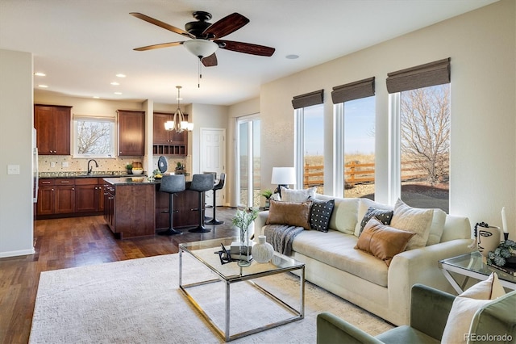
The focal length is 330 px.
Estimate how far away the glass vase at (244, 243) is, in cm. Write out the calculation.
Endpoints: (246, 228), (244, 267)
Real size ≈ 34.6 cm
Size in the image = √((246 − 244)² + (267 − 228)²) = 39 px
Distance = focal length × real size ÷ size in the image = 330 × 34.6 ÷ 39 = 292.8 cm
